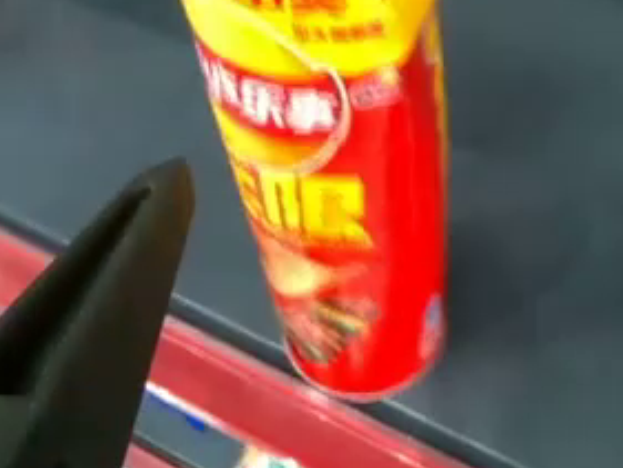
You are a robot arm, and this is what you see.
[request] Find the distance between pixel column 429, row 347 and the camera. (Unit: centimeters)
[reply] Approximately 26.1 centimeters.
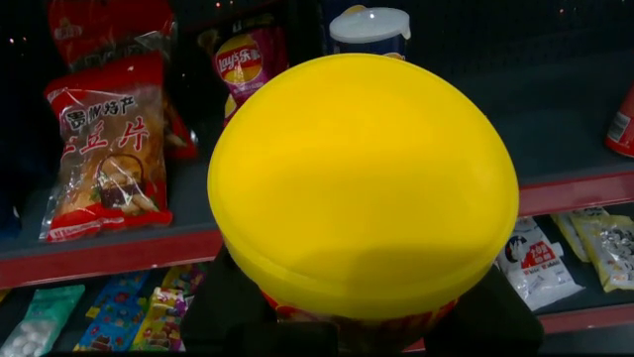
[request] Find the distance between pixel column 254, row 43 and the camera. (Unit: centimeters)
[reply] Approximately 48.0 centimeters.
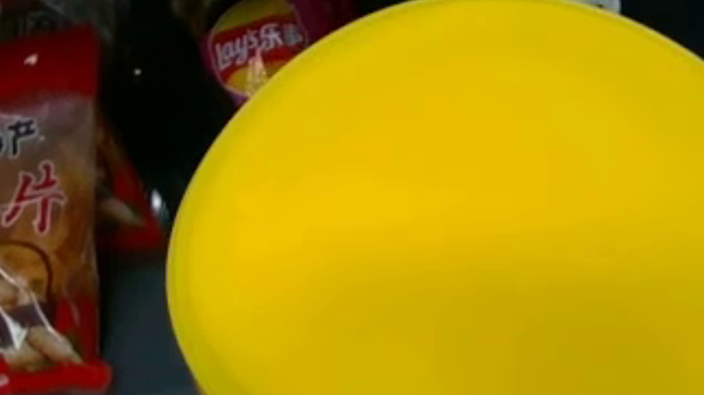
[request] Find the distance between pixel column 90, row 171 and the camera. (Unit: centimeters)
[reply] Approximately 50.1 centimeters.
